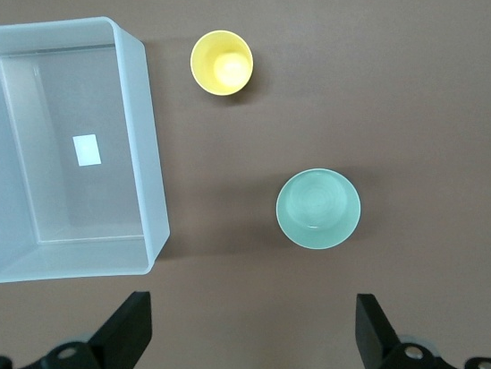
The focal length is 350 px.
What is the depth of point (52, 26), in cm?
41.7
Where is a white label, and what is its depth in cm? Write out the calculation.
Position in the image: (84, 143)
Edges: (83, 135), (90, 165)
Size in the image = sqrt((90 - 83)^2 + (165 - 135)^2) = 31 px
True size: about 4.7 cm
Depth = focal length * true size / size in the image = 350 * 4.7 / 31 = 53.1 cm
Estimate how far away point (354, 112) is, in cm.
51.5
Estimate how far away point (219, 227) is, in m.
0.559
